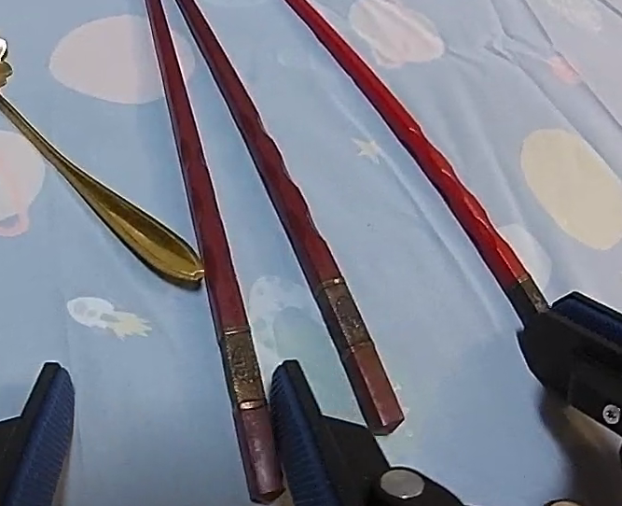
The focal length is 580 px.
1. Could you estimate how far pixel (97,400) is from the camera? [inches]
It's roughly 4.6 in from the lens.
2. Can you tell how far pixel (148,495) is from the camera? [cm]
About 11.0 cm.
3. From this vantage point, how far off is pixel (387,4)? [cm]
Maybe 23.3 cm.
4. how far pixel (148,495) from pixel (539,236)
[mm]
It's about 142 mm.
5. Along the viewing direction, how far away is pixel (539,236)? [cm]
That's 18.1 cm.
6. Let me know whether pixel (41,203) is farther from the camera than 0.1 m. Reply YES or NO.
YES
